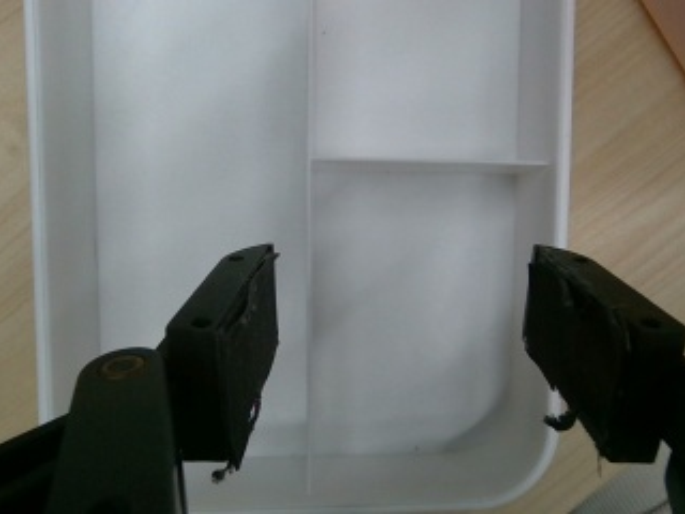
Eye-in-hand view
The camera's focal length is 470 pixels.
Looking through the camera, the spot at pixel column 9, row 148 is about 0.163 m away.
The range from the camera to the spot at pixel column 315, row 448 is 0.172 m.
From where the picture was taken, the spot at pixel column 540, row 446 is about 0.149 m away.
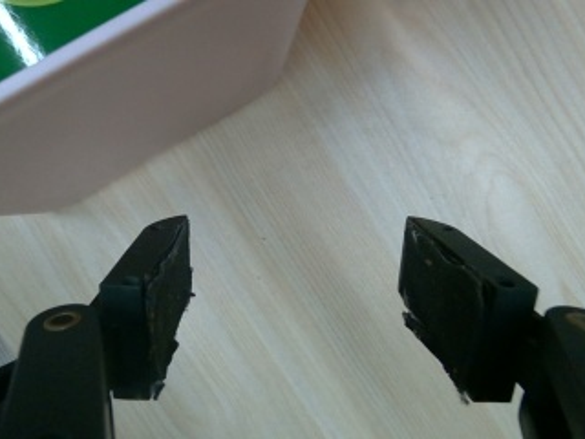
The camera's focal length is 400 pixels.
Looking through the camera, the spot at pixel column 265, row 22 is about 0.111 m away.
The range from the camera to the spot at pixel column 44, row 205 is 0.158 m.
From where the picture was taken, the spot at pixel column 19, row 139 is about 0.086 m away.
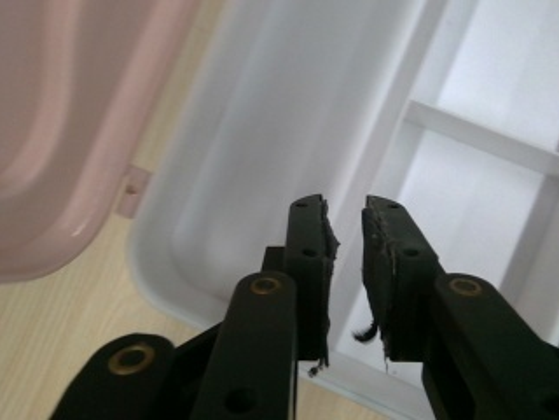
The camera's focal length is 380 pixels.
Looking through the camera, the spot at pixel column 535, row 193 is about 0.158 m away.
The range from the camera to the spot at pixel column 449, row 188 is 0.162 m.
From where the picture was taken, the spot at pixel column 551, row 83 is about 0.153 m away.
